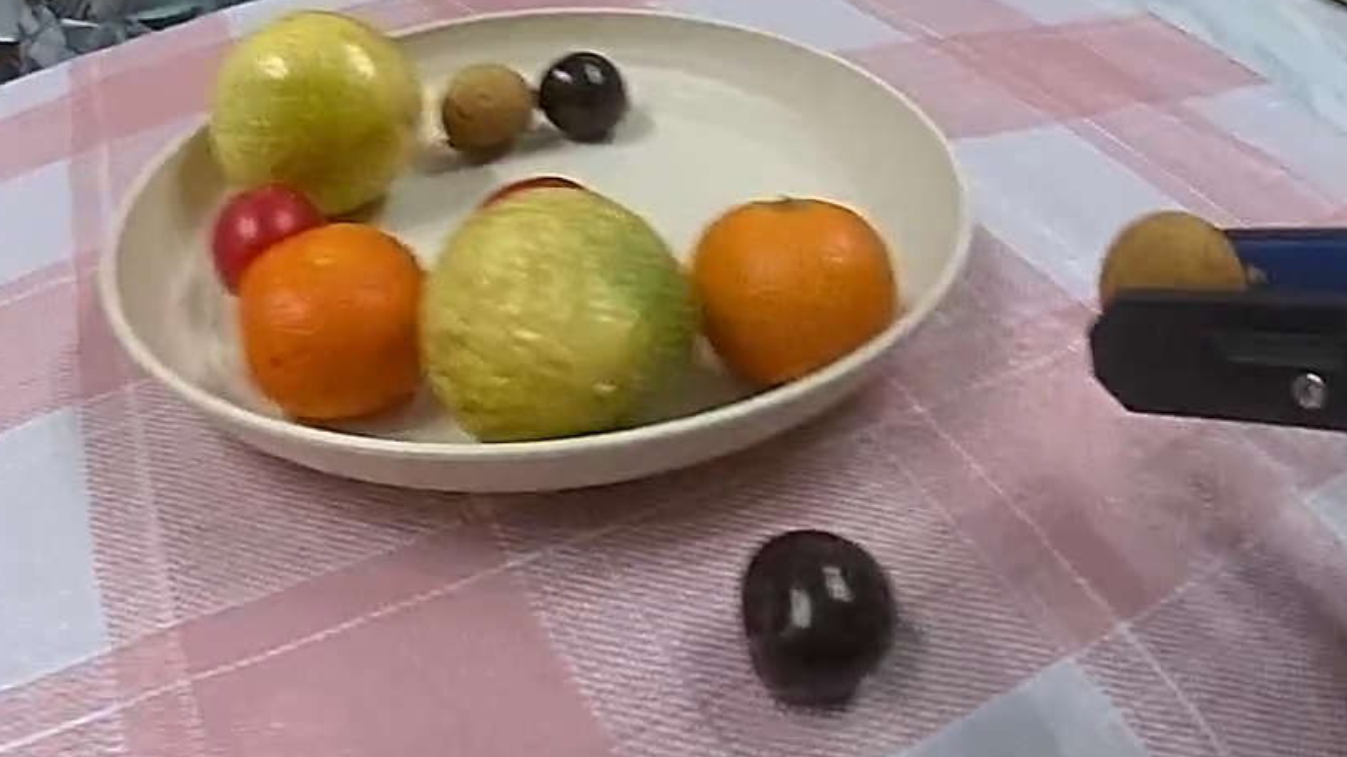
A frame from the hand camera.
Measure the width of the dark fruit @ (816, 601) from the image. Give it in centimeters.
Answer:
2.3 cm
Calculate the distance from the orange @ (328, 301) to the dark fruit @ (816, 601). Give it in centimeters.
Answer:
10.1 cm
